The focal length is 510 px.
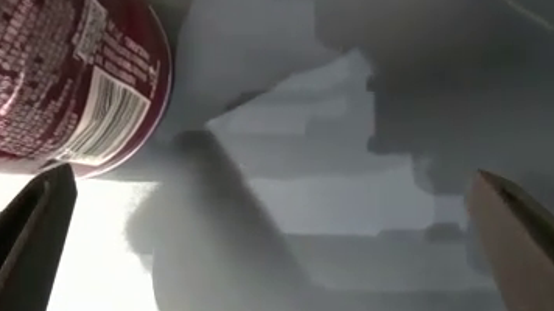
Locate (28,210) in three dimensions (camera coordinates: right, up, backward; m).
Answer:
(-0.050, -0.011, -0.098)

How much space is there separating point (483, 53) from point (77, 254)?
0.149m

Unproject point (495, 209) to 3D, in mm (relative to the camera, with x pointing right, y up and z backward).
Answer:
(47, -12, -113)

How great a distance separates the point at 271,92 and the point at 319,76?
0.054ft

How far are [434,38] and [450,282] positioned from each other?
0.259 ft

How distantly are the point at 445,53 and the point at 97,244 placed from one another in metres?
0.131

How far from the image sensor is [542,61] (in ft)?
0.563

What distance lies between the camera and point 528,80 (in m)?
0.171

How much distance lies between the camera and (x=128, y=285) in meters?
0.165

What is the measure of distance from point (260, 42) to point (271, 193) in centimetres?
5.1

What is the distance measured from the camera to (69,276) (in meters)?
0.166

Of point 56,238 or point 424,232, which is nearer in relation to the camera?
point 56,238

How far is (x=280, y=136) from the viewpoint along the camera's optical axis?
171 millimetres

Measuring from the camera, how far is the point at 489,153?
0.554 ft

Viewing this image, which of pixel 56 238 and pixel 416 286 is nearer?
pixel 56 238

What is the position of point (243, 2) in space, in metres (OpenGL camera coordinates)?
(-0.012, 0.051, -0.176)

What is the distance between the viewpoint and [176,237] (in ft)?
0.549

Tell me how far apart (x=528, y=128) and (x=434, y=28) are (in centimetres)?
4.4

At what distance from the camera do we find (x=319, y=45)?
173mm

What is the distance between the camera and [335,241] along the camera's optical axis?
16.7 centimetres

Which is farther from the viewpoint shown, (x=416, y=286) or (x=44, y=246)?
(x=416, y=286)
